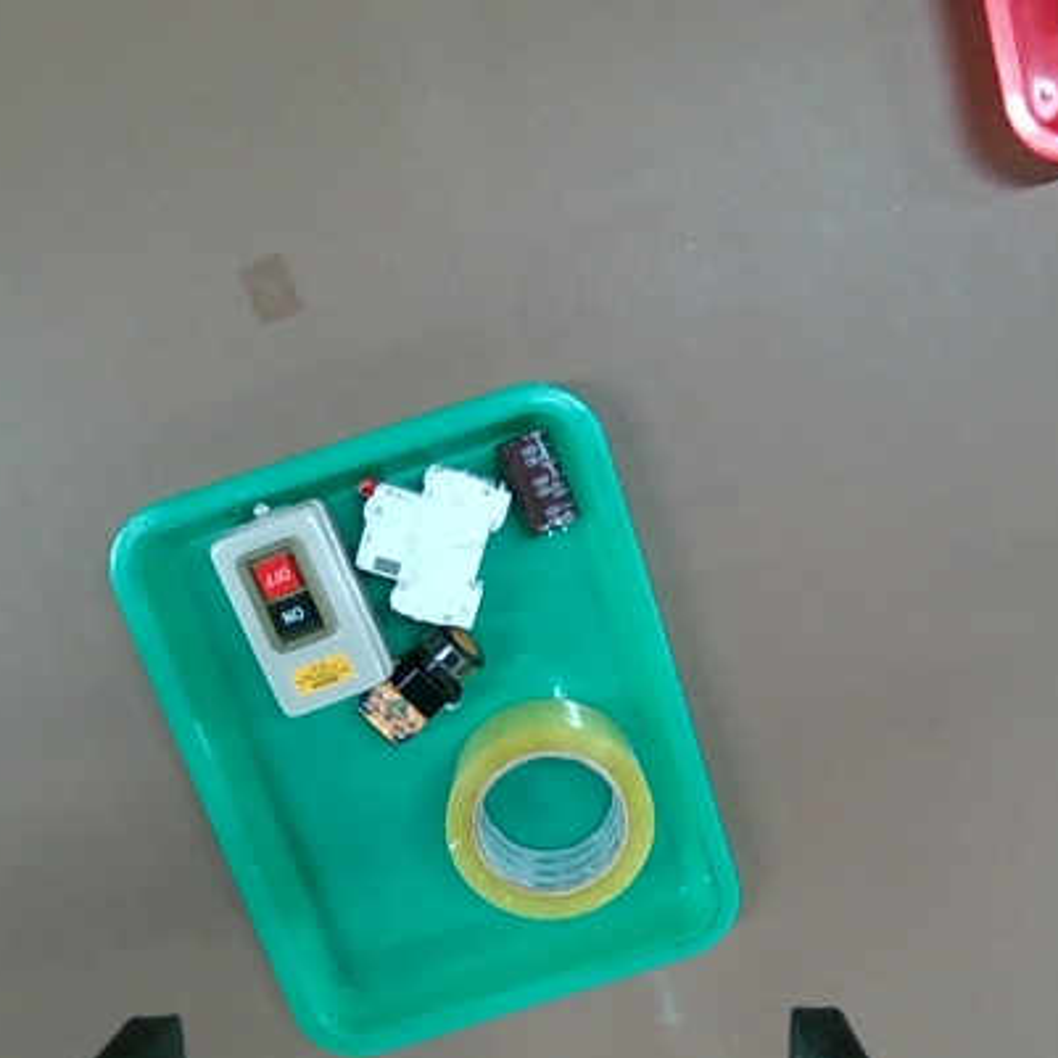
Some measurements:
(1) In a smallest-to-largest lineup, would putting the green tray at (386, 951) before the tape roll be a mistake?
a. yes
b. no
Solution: a. yes
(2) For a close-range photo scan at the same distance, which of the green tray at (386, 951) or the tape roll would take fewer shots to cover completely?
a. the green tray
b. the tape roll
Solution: b. the tape roll
